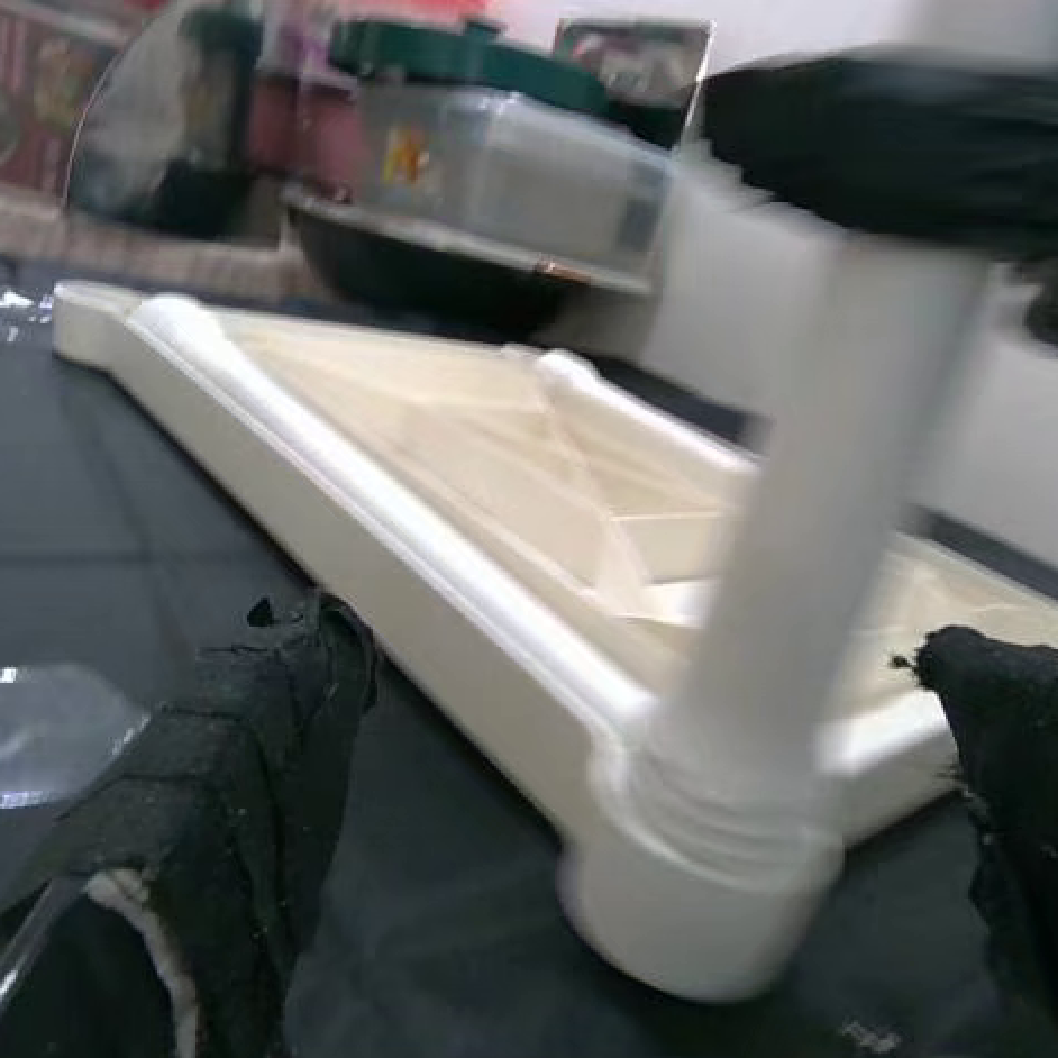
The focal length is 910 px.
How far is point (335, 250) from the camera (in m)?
0.90
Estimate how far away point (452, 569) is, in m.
0.28
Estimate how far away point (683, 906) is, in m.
0.19
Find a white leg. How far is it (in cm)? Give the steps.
Location: (697, 881)
Edges: (662, 986), (902, 245)
Size in the image = sqrt((902 - 662)^2 + (986 - 245)^2) = 779 px
Actual size: about 16.0 cm
Depth = focal length * actual size / size in the image = 910 * 16.0 / 779 = 18.7 cm
